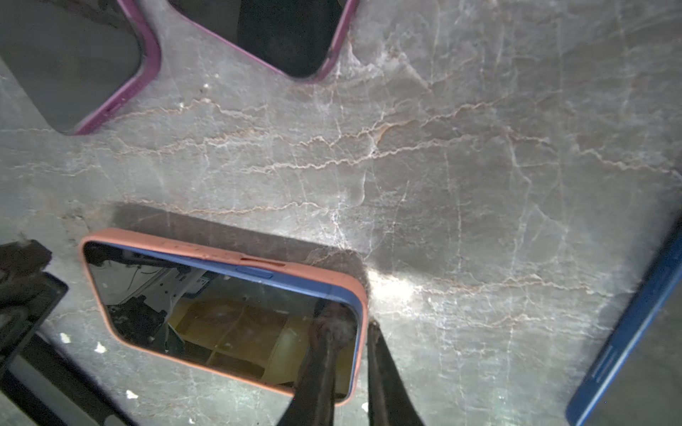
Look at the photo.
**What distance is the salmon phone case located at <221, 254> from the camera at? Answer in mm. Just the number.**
119

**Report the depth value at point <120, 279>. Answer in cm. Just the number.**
12.8

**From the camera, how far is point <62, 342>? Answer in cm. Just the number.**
17.4

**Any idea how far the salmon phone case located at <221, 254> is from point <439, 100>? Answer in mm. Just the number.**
117

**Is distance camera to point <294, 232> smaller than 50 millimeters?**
no

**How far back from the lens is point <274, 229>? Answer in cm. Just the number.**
11.8

